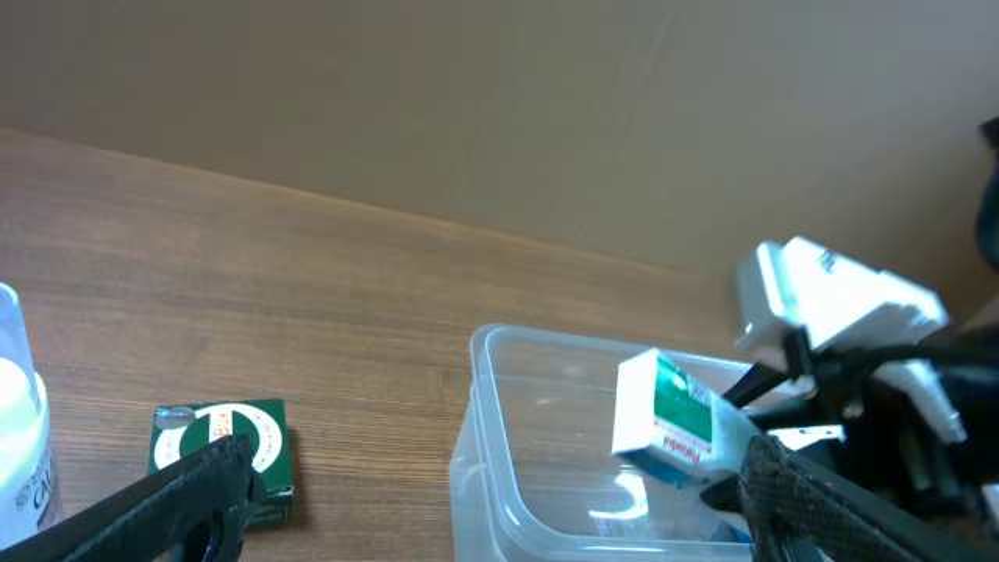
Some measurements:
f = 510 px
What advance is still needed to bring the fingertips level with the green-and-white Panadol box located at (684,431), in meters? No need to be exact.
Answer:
Something like 0.10 m.
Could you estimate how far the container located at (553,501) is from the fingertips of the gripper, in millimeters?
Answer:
The fingertips are 239 mm from the container located at (553,501).
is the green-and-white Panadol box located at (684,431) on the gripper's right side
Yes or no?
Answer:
yes
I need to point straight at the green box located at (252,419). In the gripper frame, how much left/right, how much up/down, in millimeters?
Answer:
The sideways and vertical offset from the gripper's axis to the green box located at (252,419) is 131 mm to the left and 110 mm down.
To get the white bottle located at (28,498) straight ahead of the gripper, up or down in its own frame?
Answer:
In gripper coordinates, pointing straight at the white bottle located at (28,498) requires the gripper to move down.
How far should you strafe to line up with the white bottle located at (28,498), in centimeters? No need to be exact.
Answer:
It comes to 14 cm to the left.
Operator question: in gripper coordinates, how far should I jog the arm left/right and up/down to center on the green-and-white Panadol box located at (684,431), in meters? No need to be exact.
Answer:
To center the green-and-white Panadol box located at (684,431) on the tool axis, the gripper moves 0.08 m to the right and 0.09 m down.
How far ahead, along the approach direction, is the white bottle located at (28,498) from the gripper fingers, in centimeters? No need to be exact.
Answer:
4 cm along the approach axis.
